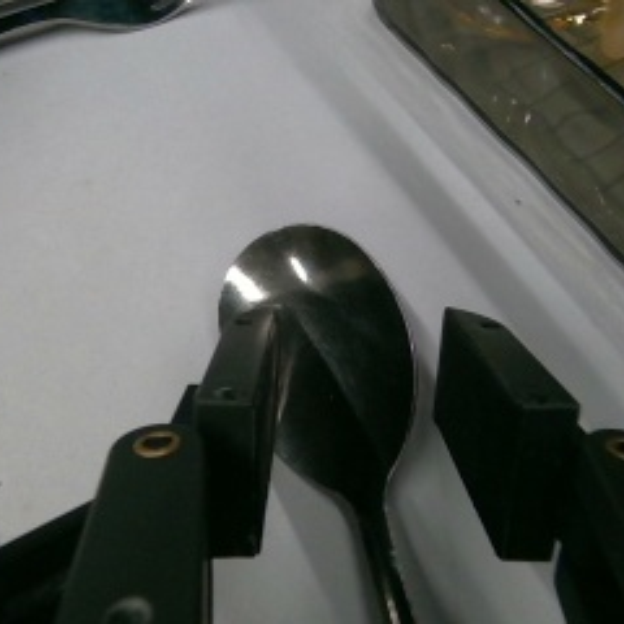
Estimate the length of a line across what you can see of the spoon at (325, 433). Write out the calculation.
Real span: about 2.4 cm
Opposite edges: (278, 454), (411, 396)
Apparent span = sqrt((411 - 278)^2 + (454 - 396)^2) = 145 px
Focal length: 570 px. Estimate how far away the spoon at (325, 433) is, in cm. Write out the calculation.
Distance from the camera = focal length * real span / apparent span = 570 * 2.4 / 145 = 9.4 cm
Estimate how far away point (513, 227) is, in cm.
12.7
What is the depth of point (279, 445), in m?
0.093
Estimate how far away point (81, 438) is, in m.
0.110
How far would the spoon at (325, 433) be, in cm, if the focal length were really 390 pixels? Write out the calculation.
Distance from the camera = focal length * real span / apparent span = 390 * 2.4 / 145 = 6.5 cm
